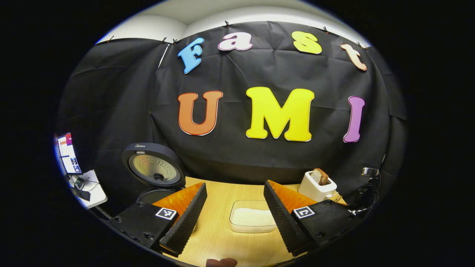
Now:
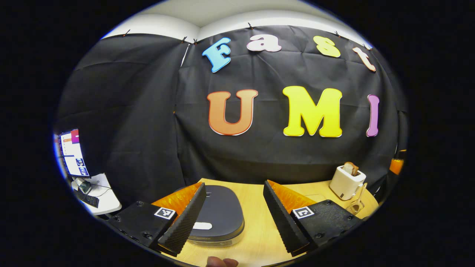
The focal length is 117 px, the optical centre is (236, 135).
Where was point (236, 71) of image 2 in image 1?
[205, 71]
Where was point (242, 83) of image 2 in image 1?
[209, 84]
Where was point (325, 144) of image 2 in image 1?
[292, 148]
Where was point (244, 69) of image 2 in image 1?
[213, 70]
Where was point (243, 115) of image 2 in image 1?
[208, 117]
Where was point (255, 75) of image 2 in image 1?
[222, 75]
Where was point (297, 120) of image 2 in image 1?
[260, 122]
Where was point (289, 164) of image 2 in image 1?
[252, 166]
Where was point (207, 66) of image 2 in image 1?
[181, 67]
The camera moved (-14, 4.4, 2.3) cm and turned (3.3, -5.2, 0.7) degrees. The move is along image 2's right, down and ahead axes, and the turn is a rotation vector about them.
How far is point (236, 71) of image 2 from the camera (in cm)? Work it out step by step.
Match in image 1: (205, 71)
Lens distortion: too large to triangulate
Estimated depth ≈ 64.3 cm
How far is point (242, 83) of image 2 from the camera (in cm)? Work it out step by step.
Match in image 1: (209, 84)
Lens distortion: too large to triangulate
Estimated depth ≈ 64.1 cm
